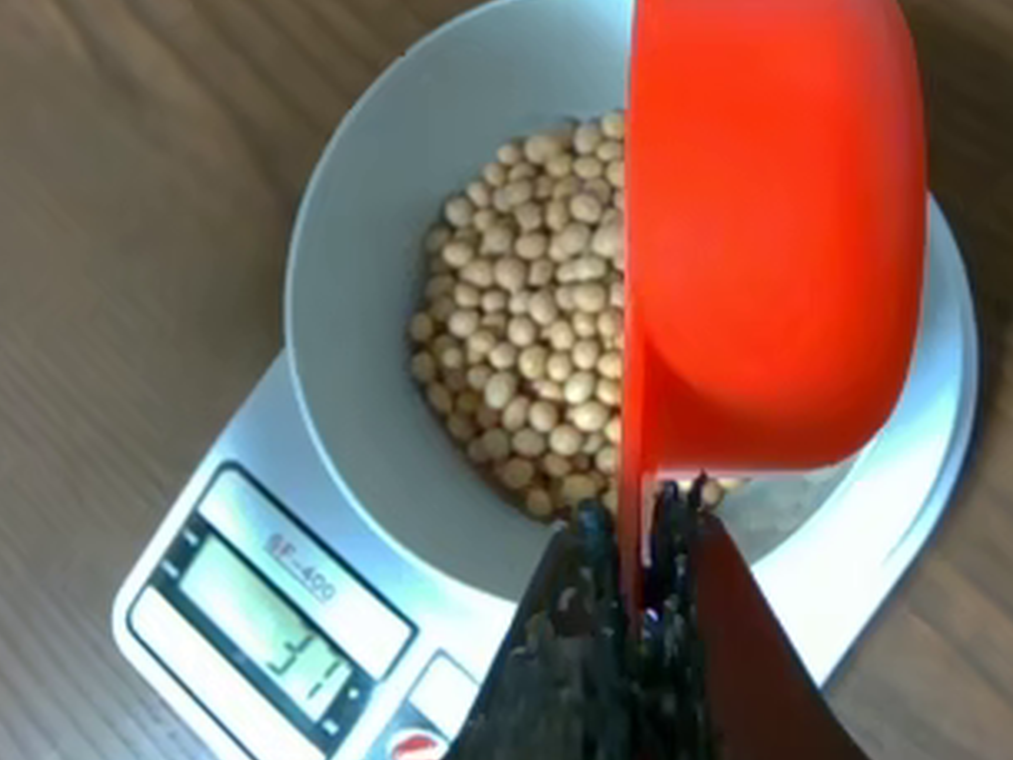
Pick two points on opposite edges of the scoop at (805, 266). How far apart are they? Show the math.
Real size ≈ 2.6 cm
Endpoints: (630, 263), (922, 269)
Size in pixels = √((922 − 630)² + (269 − 263)²) = 292 px
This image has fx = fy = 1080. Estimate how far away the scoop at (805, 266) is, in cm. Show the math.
Depth = focal length × real size / size in pixels = 1080 × 2.6 / 292 = 9.6 cm
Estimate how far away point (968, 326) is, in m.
0.23
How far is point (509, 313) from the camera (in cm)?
23.6
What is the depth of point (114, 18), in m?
0.34
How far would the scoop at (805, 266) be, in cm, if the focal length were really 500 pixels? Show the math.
Depth = focal length × real size / size in pixels = 500 × 2.6 / 292 = 4.5 cm
